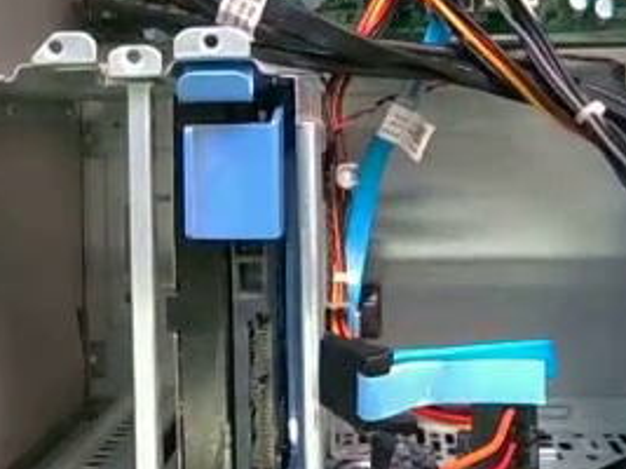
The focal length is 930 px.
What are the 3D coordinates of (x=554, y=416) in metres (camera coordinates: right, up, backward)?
(0.094, -0.070, -0.368)

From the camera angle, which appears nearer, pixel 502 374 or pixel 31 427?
pixel 502 374

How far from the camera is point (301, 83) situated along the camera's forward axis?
23.2cm

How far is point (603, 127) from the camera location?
28.2 cm

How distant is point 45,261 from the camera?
0.32 m

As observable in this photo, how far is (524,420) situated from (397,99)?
12.6cm

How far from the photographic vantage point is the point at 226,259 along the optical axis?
21.8 centimetres

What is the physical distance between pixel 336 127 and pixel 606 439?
0.528 ft

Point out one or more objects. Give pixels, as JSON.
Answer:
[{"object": "metal drive cage", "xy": [125, 301]}]

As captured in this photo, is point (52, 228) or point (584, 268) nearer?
point (52, 228)

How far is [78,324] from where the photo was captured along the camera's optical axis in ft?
1.17

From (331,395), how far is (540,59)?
156 millimetres

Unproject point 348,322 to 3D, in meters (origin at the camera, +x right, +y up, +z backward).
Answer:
(0.011, -0.026, -0.285)

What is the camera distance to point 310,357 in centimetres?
22.4

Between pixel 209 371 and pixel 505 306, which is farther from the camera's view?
pixel 505 306

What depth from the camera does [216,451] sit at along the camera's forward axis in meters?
0.22

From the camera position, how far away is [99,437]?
1.013 ft

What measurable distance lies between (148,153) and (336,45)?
8.8 centimetres
